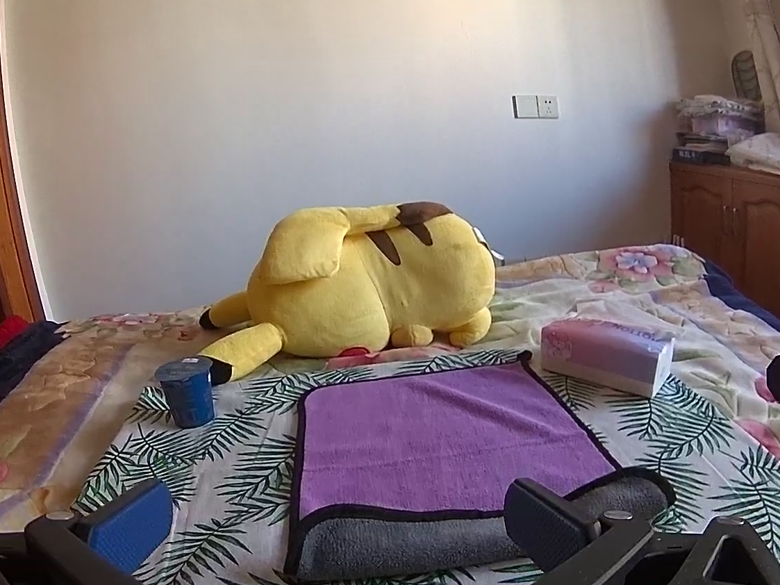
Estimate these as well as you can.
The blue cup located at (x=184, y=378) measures 5 cm across.
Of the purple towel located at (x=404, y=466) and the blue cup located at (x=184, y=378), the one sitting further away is the blue cup.
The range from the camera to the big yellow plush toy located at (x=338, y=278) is 73 cm.
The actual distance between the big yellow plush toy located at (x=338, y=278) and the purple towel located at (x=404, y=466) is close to 36 cm.
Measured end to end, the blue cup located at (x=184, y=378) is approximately 8 cm.
